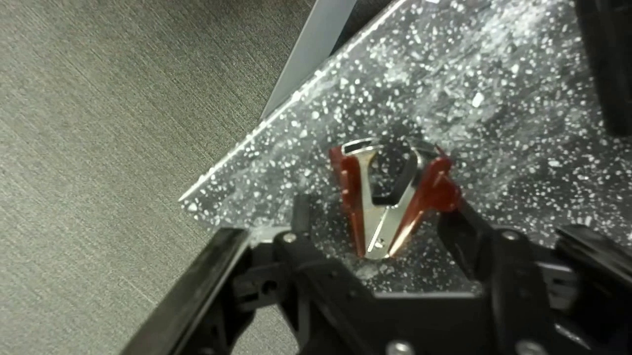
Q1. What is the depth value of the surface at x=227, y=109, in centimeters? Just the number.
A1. 96.8

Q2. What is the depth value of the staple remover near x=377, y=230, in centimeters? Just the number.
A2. 16.1

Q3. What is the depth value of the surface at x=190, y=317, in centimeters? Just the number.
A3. 8.2

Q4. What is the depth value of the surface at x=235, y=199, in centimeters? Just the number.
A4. 16.7

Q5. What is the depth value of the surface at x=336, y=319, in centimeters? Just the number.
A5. 8.7

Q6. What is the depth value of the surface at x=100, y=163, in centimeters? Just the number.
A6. 96.8

